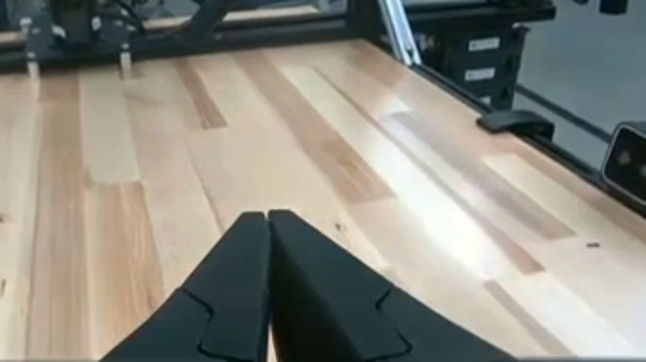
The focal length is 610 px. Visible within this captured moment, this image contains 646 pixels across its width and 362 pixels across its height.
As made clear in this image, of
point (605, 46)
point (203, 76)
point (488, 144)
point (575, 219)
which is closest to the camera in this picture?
point (575, 219)

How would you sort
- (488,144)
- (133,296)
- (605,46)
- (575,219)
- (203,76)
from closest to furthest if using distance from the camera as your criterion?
1. (133,296)
2. (575,219)
3. (488,144)
4. (203,76)
5. (605,46)

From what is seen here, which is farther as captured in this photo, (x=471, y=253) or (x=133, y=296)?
(x=471, y=253)

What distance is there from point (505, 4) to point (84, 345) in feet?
2.43

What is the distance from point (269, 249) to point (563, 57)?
3507 millimetres

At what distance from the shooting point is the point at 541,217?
1.456 feet

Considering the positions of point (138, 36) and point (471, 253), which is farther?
point (138, 36)

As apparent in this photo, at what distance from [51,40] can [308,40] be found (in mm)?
316

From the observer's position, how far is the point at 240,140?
525mm

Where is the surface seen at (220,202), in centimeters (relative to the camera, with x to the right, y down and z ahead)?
(-7.5, 1.5, 43.8)

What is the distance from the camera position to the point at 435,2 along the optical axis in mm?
865

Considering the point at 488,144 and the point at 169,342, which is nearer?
the point at 169,342

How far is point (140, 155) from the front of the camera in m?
0.49

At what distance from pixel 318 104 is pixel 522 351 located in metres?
0.33

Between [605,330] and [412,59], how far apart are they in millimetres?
424

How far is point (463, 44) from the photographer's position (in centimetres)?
85.0

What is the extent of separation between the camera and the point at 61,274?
357 millimetres

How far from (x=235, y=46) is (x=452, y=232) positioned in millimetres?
421

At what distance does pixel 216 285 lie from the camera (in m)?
0.08

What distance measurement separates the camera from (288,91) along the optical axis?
63.2 centimetres

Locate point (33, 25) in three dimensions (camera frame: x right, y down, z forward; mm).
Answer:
(-349, -187, 680)

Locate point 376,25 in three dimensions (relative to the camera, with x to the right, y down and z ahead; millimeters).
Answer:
(65, -196, 776)

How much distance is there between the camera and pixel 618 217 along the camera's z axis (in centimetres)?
44.9
